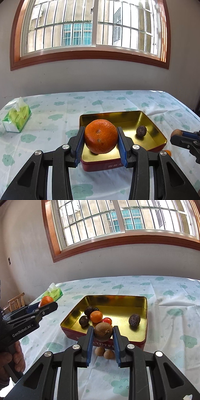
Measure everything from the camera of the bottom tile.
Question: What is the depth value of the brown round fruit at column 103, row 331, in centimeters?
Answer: 10.6 centimeters

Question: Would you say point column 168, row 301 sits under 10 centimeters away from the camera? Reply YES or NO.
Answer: NO

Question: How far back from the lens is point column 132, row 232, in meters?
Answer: 0.590 meters

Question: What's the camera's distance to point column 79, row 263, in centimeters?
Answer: 82.6 centimeters

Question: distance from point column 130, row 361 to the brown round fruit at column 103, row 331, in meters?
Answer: 0.052 meters

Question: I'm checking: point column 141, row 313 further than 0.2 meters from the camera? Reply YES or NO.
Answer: YES

